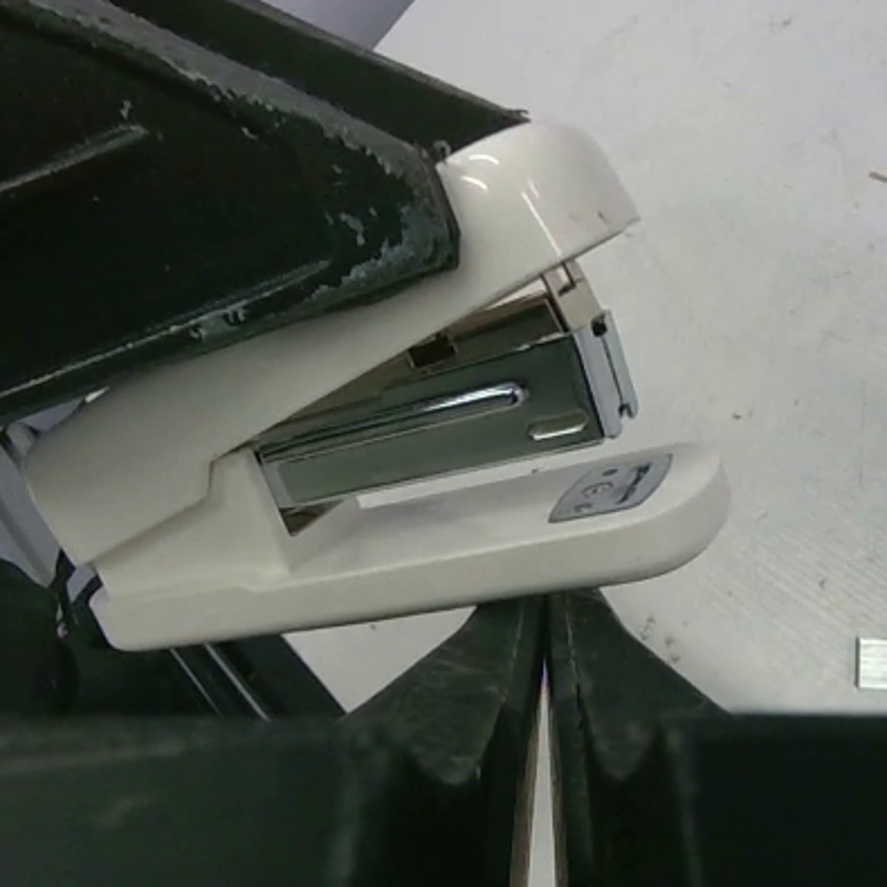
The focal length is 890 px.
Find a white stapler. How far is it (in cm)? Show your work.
Location: (209, 481)
Endpoints: (55, 531), (618, 340)
Size in the image = √((618 - 55)² + (531 - 340)²) = 595 px
Actual size ≈ 8.7 cm
Distance from the camera = focal length · actual size / size in the image = 890 · 8.7 / 595 = 13.0 cm
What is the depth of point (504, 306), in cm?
11.1
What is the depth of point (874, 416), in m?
0.36
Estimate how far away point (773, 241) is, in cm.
41.5
